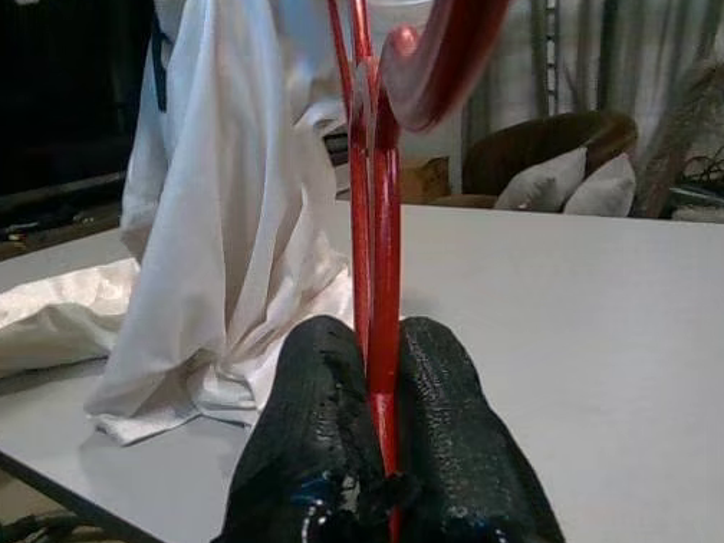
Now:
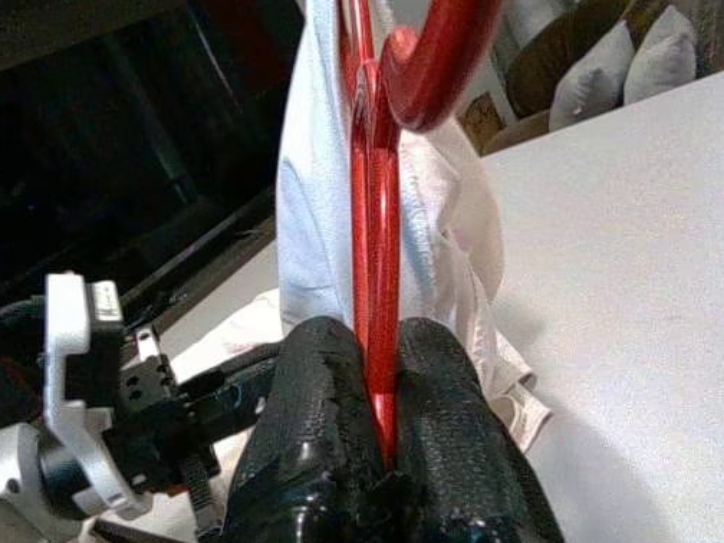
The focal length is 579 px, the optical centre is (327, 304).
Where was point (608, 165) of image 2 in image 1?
[558, 259]
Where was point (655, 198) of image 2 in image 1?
[597, 303]
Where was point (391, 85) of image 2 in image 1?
on the gripper
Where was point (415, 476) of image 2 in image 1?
on the gripper
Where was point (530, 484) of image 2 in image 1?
on the gripper
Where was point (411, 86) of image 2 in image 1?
on the gripper
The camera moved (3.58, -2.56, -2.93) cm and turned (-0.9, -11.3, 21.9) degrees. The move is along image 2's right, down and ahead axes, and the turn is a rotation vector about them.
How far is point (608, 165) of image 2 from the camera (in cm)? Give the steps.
Same point in image 1: (558, 259)
Lens distortion: small
Without the rotation = (558, 259) rotated by (0.9, 11.3, -21.9) degrees = (661, 130)
Parallax in x = 661 - 608 = 53 px
Pixels from centre = 661 - 327 = 334 px
Depth = (focal length * move right - pixels from centre * move ahead) / parallax = (579 * 3.58 - 334 * (-2.93)) / 53 = (2072.82 - (-978.62)) / 53 = 3051.44 / 53 = 57.6 cm
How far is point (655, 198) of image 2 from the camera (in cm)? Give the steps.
Same point in image 1: (597, 303)
Lens distortion: small
Without the rotation = (597, 303) rotated by (0.9, 11.3, -21.9) degrees = (725, 157)
Parallax in x = 725 - 655 = 70 px
Pixels from centre = 725 - 327 = 398 px
Depth = (focal length * move right - pixels from centre * move ahead) / parallax = (579 * 3.58 - 398 * (-2.93)) / 70 = (2072.82 - (-1166.14)) / 70 = 3238.96 / 70 = 46.3 cm
